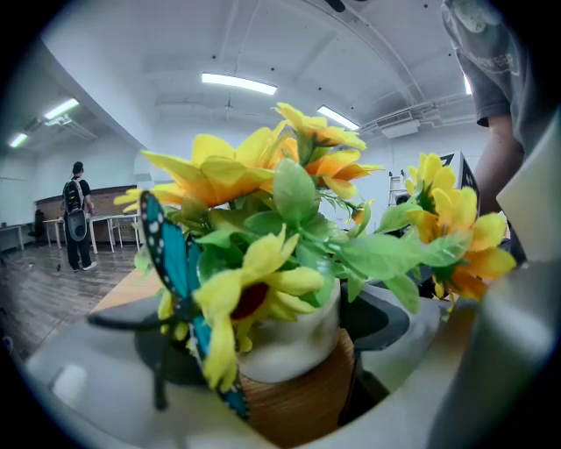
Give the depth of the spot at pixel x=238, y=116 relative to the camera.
2.64 m

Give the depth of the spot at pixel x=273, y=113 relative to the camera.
2.74 m

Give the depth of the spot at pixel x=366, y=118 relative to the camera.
2.68 m

